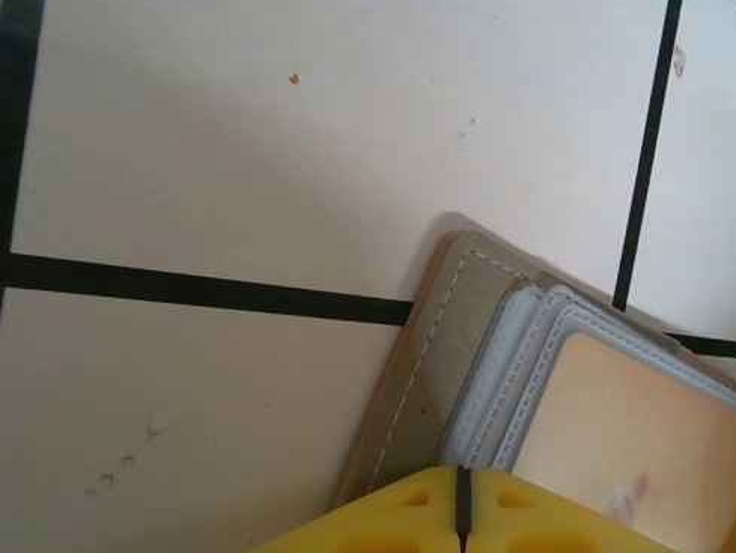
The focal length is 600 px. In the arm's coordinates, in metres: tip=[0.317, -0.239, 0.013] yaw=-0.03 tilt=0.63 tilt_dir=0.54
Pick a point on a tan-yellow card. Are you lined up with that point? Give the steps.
Tan-yellow card: at (623, 440)
Going straight down, the gripper lands at: (436, 478)
Gap right in the image ≈ 0.036 m
Gap up in the image ≈ 0.002 m
Image right, in the arm's axes = (cos(yaw), sin(yaw)) = (cos(-0.03), sin(-0.03)) = (1.000, -0.030)
Image up, in the arm's axes = (-sin(yaw), cos(yaw)) = (0.030, 1.000)
Move = gap right · image right + gap up · image up = 0.036 · (1.000, -0.030) + 0.002 · (0.030, 1.000) = (0.036, 0.001) m
Target = tip + move = (0.317, -0.239) + (0.036, 0.001) = (0.353, -0.238) m
Length of the move = √(0.036² + 0.001²) = 0.036 m
Lined up (within 0.02 m)? 0.036 ≥ 0.02, so no
